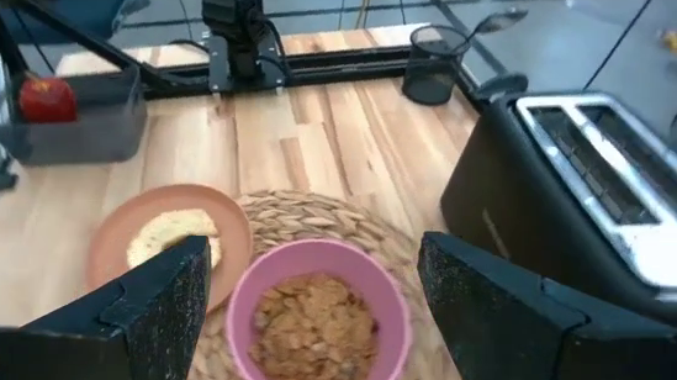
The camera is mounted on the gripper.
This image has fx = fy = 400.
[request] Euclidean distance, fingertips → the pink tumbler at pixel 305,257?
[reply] I'd put it at 292 millimetres.
